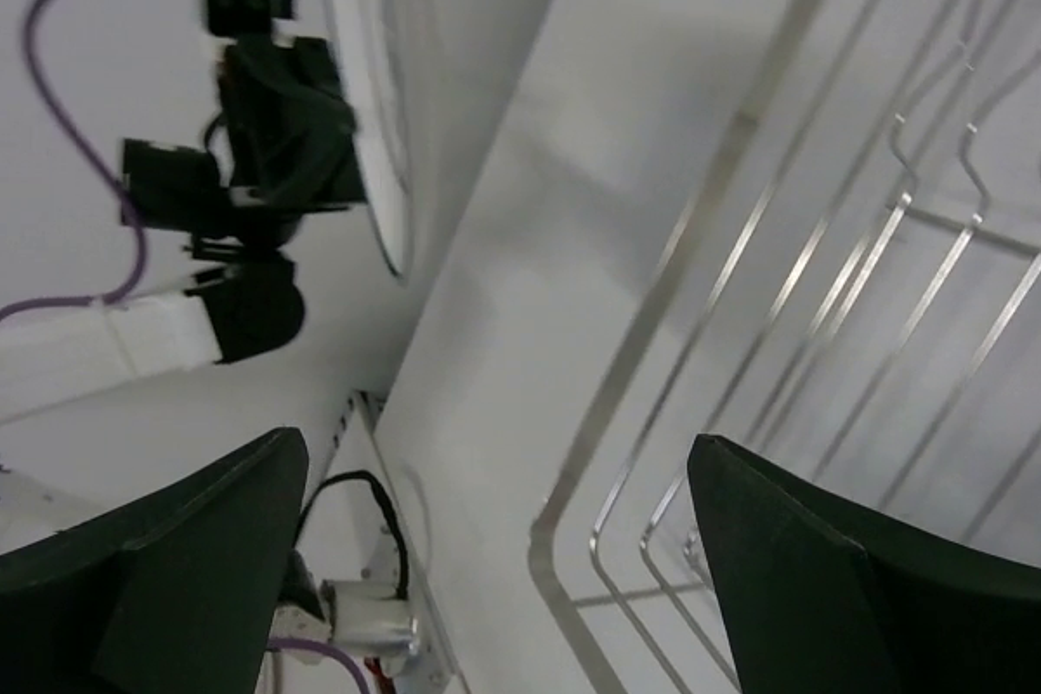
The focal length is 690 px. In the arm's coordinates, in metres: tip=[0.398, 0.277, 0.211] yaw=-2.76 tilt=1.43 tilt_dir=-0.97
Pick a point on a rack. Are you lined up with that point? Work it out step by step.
Rack: at (842, 316)
Going straight down, the gripper lands at: (979, 548)
Offset right in the picture: about -0.027 m
Offset up in the picture: about 0.113 m
Picture right, in the arm's axes = (cos(yaw), sin(yaw)) = (cos(-2.76), sin(-2.76)) = (-0.928, -0.372)
Picture up, in the arm's axes = (-sin(yaw), cos(yaw)) = (0.372, -0.928)
Move = offset right * picture right + offset up * picture up = -0.027 * (-0.928, -0.372) + 0.113 * (0.372, -0.928) = (0.067, -0.095) m
Target = tip + move = (0.398, 0.277) + (0.067, -0.095) = (0.465, 0.182) m
Distance to move = sqrt(0.067^2 + (-0.095)^2) = 0.116 m
Lined up (within 0.02 m)? 0.116 >= 0.02, so no
